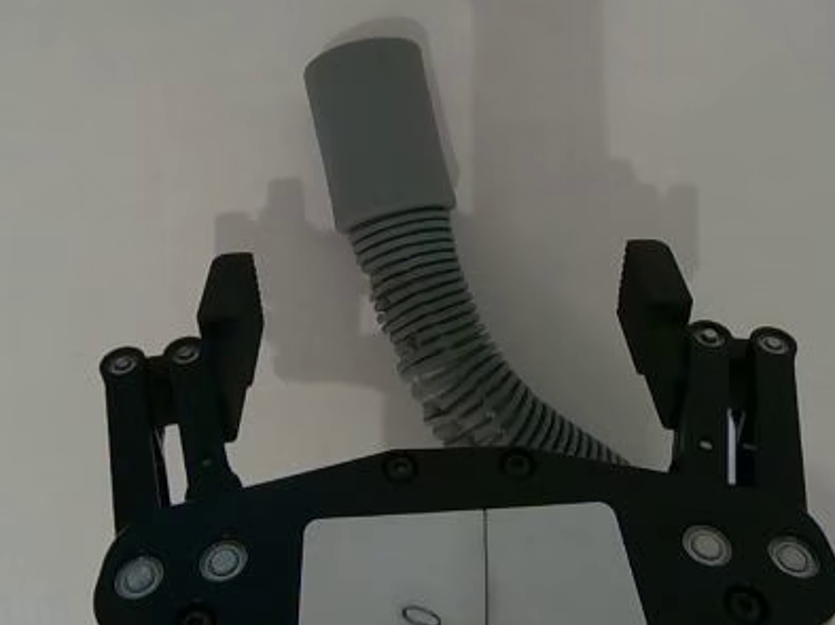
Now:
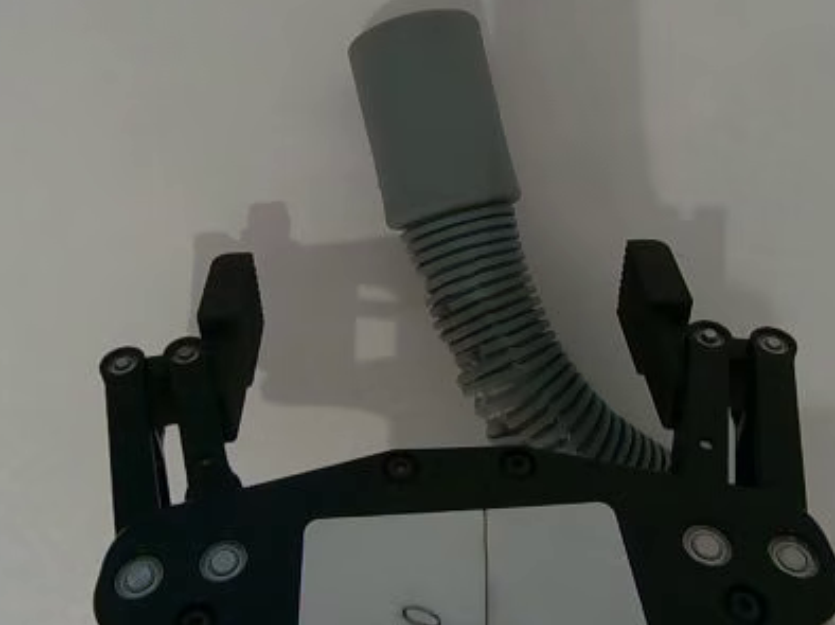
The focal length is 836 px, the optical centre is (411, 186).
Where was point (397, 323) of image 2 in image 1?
[341, 317]
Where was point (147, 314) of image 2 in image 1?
[117, 311]
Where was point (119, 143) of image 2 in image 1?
[96, 154]
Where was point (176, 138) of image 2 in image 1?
[149, 150]
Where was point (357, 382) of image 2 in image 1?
[309, 373]
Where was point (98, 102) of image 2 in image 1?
[78, 117]
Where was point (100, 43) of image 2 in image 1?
[82, 64]
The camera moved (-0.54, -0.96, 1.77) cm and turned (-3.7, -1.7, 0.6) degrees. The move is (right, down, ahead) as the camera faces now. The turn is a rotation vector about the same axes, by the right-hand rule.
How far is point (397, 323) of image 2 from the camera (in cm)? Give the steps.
Match in image 1: (341, 317)
Lens distortion: small
Corrected for the turn = (341, 317) rotated by (3.7, 1.7, -0.6) degrees = (367, 263)
Parallax in y = 263 − 323 = -60 px
Pixels from centre = 263 − 186 = 77 px
Depth = (focal length × move down − pixels from centre × move ahead) ÷ parallax = (836 × (-0.96) − 77 × 1.77) ÷ (-60) = (-802.56 − 136.29) ÷ (-60) = -938.85 ÷ (-60) = 15.6 cm
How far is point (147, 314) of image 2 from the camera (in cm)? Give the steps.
Match in image 1: (117, 311)
Lens distortion: small
Corrected for the turn = (117, 311) rotated by (3.7, 1.7, -0.6) degrees = (148, 258)
Parallax in y = 258 − 314 = -56 px
Pixels from centre = 258 − 186 = 72 px
Depth = (focal length × move down − pixels from centre × move ahead) ÷ parallax = (836 × (-0.96) − 72 × 1.77) ÷ (-56) = (-802.56 − 127.44) ÷ (-56) = -930 ÷ (-56) = 16.6 cm
